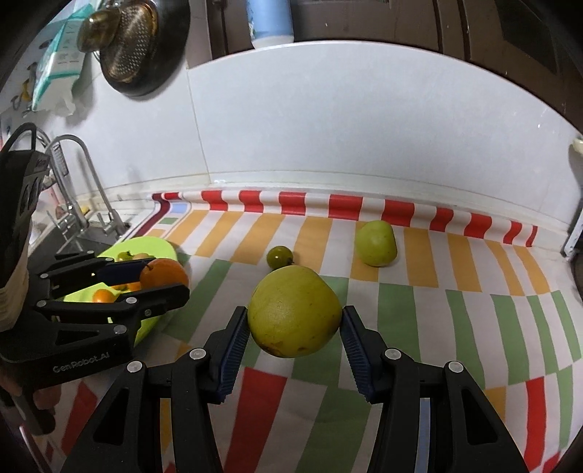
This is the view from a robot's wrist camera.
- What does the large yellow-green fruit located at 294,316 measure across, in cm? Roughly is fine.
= 5
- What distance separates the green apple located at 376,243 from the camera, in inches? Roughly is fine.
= 9
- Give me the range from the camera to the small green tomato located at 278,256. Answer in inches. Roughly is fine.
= 9
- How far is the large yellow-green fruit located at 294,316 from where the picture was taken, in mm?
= 99
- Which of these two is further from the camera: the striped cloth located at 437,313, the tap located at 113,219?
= tap
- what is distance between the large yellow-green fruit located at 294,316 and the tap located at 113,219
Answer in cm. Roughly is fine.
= 46
